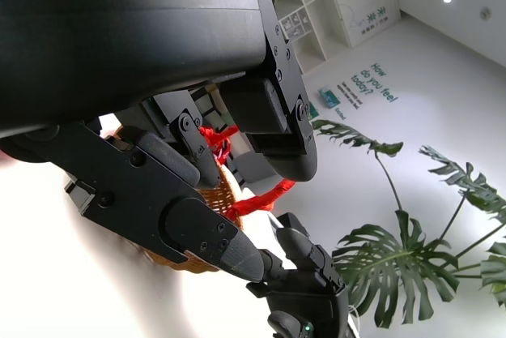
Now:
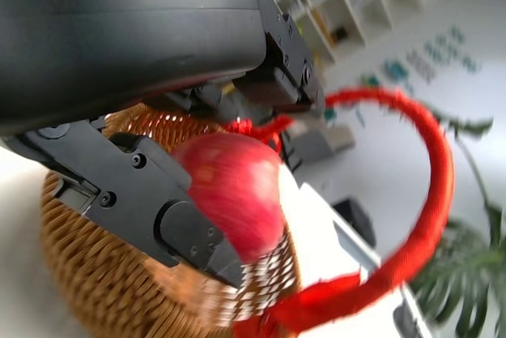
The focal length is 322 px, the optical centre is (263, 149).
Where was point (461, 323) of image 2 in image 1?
[378, 310]
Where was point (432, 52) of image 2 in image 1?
[359, 83]
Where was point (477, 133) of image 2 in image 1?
[391, 154]
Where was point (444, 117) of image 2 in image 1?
[366, 140]
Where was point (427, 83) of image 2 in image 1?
[354, 108]
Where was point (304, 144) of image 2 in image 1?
[247, 164]
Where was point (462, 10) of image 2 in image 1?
[382, 48]
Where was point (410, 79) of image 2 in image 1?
[340, 104]
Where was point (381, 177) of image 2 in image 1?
[316, 194]
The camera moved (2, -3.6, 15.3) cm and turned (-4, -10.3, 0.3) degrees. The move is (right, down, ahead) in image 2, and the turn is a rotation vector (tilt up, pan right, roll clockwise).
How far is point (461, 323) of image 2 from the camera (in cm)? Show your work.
Same point in image 1: (378, 310)
Lens distortion: small
With the camera's turn undone = (378, 310) rotated by (4, 10.3, -0.3) degrees = (444, 294)
Parallax in y = 294 - 323 = -29 px
Pixels from centre = 294 - 149 = 145 px
Depth = (focal length * move down - pixels from centre * move ahead) / parallax = (322 * (-3.6) - 145 * 15.3) / (-29) = (-1159.2 - 2218.5) / (-29) = -3377.7 / (-29) = 116.5 cm
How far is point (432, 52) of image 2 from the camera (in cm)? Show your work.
Same point in image 1: (359, 83)
Lens distortion: small
With the camera's turn undone = (359, 83) rotated by (4, 10.3, -0.3) degrees = (428, 52)
Parallax in x = 428 - 432 = -4 px, too small to triangulate
Depth by eye: about 319.9 cm
